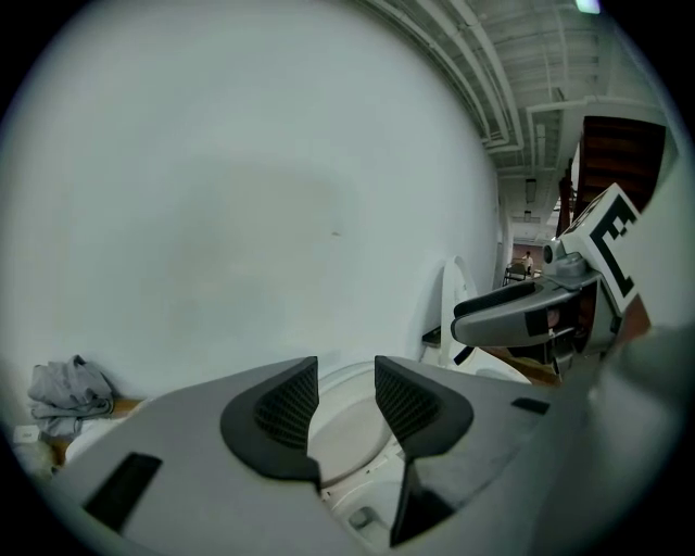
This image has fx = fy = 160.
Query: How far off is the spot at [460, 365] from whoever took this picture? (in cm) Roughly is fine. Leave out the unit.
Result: 65
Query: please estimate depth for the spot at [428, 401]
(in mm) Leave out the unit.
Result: 63
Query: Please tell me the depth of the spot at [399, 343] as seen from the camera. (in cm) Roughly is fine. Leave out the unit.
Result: 71
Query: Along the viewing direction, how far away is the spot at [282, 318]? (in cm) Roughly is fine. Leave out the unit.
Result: 39
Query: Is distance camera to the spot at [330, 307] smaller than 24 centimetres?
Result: No.
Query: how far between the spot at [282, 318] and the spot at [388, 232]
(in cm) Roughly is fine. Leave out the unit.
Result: 43
